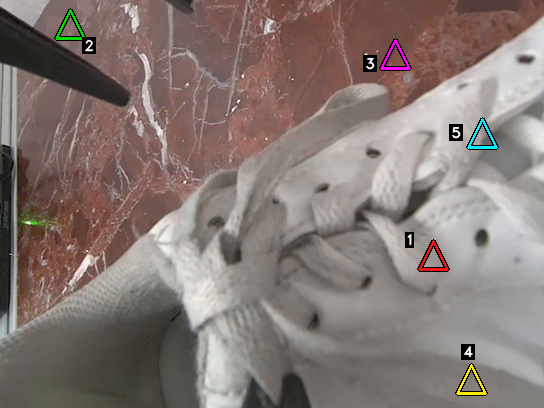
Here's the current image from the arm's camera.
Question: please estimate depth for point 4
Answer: 10.5 cm

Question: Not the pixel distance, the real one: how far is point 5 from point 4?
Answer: 5.1 cm

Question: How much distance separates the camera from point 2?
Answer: 49.6 cm

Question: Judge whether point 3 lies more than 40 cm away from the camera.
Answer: No

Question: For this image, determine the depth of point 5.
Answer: 9.5 cm

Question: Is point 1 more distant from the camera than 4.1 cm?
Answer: Yes

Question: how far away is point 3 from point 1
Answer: 13.4 cm

